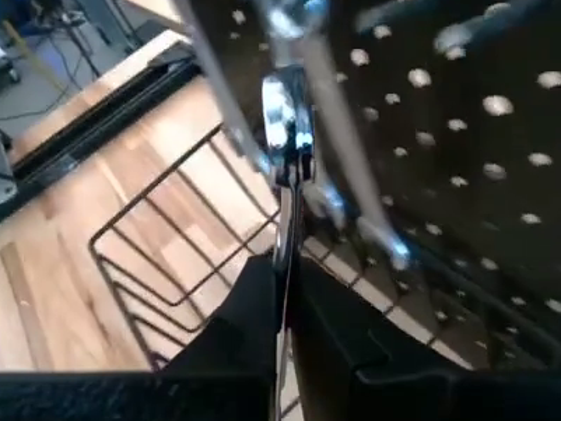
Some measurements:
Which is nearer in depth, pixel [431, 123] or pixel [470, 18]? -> It's pixel [470, 18].
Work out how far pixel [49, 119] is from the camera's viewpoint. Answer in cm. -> Somewhere near 67.8 cm.
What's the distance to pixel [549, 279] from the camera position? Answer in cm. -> About 16.0 cm from the camera.
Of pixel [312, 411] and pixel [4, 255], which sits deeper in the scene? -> Pixel [4, 255], by depth.
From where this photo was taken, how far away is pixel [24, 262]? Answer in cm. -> 49.1 cm or so.
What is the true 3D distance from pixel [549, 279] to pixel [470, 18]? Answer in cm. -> 9.4 cm or so.
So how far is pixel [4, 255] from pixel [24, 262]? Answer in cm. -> 4.1 cm
